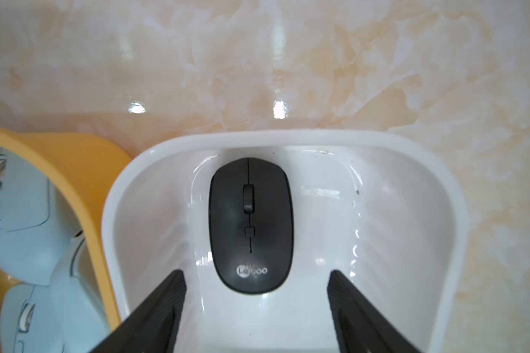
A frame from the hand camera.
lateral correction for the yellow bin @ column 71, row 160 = left
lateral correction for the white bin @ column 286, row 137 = right
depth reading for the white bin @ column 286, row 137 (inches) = 2.9
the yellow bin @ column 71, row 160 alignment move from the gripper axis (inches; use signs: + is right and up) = -3.5, 1.9
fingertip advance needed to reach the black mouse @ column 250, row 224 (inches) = 1.4
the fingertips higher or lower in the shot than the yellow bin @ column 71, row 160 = lower
